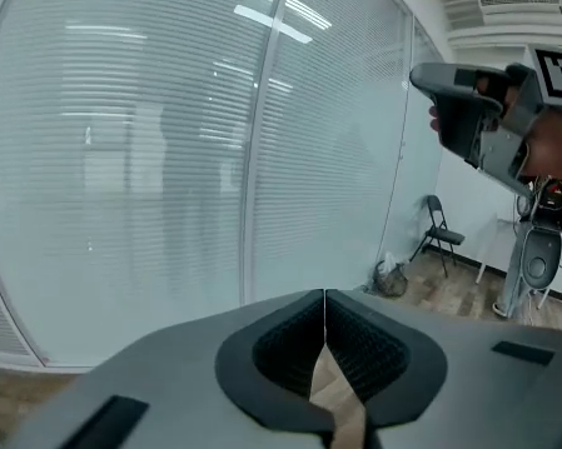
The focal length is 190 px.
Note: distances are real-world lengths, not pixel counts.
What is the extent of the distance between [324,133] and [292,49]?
1.264 feet

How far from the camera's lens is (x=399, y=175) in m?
1.163

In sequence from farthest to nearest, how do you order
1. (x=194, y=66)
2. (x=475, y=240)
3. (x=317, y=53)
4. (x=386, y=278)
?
(x=475, y=240) > (x=386, y=278) > (x=317, y=53) > (x=194, y=66)

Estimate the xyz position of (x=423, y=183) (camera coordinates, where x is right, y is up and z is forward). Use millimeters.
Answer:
(1332, 371, 1421)

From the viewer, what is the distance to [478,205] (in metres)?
1.356

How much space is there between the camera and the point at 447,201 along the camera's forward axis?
1.622 m

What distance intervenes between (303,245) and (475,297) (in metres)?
1.626

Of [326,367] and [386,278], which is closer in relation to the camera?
[326,367]

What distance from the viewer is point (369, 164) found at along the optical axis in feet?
3.216

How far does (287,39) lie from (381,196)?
3.436ft

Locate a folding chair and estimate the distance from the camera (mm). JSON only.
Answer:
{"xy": [438, 230], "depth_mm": 1505}

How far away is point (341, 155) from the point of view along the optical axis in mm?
863

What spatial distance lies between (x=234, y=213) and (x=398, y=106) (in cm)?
119.6

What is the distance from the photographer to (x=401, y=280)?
123.4 cm

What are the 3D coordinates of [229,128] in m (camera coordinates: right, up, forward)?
(-0.188, 0.325, 0.608)

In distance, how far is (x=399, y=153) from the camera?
42.63 inches

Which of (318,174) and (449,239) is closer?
(318,174)

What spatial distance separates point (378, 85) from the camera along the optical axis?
31.50 inches
